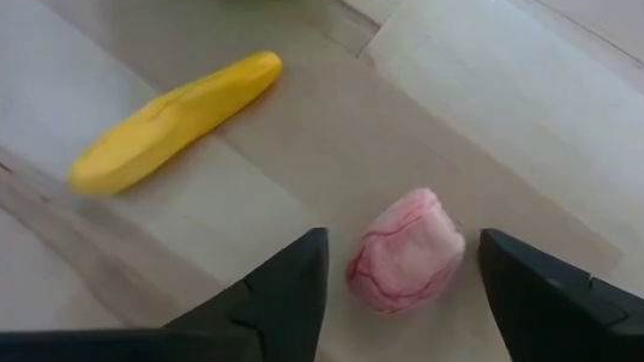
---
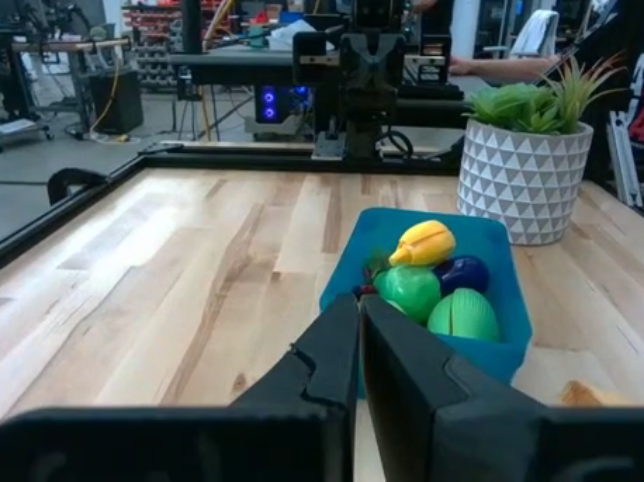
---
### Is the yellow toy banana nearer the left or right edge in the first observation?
Left.

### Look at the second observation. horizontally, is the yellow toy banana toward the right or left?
Right.

